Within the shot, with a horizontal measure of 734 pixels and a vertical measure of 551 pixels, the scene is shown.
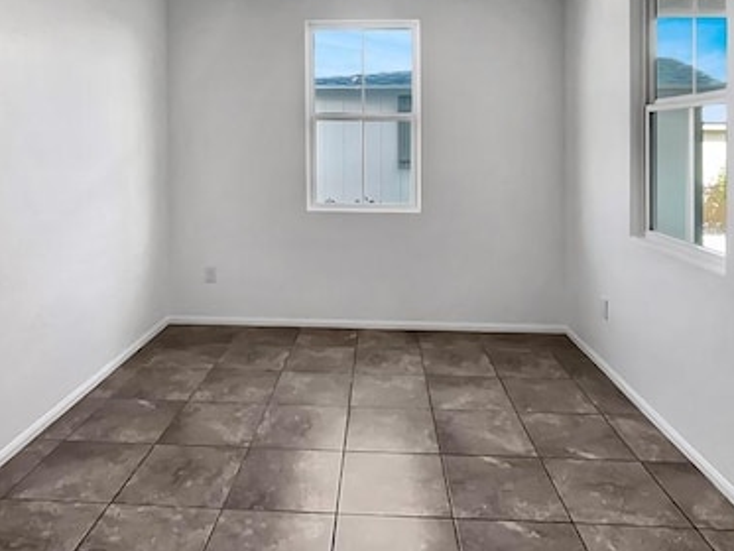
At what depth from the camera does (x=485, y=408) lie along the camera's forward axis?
11.5 ft

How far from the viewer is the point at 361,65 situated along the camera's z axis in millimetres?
4916

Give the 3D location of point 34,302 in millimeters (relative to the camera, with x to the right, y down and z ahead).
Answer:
(-1488, 117, 3015)

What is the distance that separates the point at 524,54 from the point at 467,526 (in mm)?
3465

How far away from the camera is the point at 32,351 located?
119 inches

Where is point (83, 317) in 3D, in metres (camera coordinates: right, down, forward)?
(-1.50, 0.22, 3.57)

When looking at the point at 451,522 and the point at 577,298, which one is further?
the point at 577,298

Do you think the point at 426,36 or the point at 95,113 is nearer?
the point at 95,113

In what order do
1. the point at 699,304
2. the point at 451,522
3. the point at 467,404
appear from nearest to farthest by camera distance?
the point at 451,522, the point at 699,304, the point at 467,404

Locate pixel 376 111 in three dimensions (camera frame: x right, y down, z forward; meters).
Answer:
(0.07, -1.20, 4.95)

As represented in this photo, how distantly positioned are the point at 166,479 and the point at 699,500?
200 centimetres

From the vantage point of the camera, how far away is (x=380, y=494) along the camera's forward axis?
2.59 meters

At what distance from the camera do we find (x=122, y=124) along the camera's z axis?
13.3ft

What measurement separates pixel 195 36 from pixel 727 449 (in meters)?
4.10

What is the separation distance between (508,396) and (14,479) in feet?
7.72

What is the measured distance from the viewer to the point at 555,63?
15.7 feet

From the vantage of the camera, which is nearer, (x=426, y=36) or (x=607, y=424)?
(x=607, y=424)

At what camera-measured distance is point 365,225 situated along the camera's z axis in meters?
4.98

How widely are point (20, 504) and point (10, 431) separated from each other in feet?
1.61

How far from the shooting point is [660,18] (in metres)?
3.41

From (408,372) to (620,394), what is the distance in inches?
45.5

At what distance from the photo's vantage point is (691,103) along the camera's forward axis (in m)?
3.01

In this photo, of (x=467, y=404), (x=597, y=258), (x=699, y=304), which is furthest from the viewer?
(x=597, y=258)
